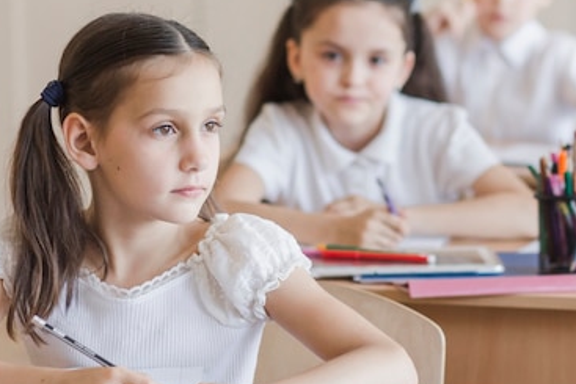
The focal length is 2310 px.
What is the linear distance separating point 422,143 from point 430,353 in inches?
67.9

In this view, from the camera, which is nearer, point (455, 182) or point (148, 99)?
point (148, 99)

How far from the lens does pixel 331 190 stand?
4242 millimetres

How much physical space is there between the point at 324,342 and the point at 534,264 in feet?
3.91

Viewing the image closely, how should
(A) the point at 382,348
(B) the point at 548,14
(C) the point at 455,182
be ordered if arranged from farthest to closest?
1. (B) the point at 548,14
2. (C) the point at 455,182
3. (A) the point at 382,348

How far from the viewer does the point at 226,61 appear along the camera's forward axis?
7.39 m

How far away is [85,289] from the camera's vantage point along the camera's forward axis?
2.63 m

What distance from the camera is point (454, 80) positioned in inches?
238

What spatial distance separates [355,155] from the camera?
13.8 ft

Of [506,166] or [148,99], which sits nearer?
[148,99]

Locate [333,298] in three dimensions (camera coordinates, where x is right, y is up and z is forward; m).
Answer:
(0.05, -0.12, 2.51)

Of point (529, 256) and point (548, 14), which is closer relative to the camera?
point (529, 256)

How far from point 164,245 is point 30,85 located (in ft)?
16.6

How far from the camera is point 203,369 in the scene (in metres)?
2.62

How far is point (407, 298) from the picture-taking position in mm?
3277

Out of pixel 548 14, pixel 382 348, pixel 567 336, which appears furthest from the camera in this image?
pixel 548 14

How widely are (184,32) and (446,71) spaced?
3516 millimetres

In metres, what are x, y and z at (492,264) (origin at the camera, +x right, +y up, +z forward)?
(0.31, -0.11, 3.47)

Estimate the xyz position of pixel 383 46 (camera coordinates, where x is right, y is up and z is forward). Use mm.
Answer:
(169, 258, 4079)

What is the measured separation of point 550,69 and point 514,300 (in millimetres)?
2744

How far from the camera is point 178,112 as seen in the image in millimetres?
2499

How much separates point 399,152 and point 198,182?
6.00ft

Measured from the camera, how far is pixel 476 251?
3.63 metres
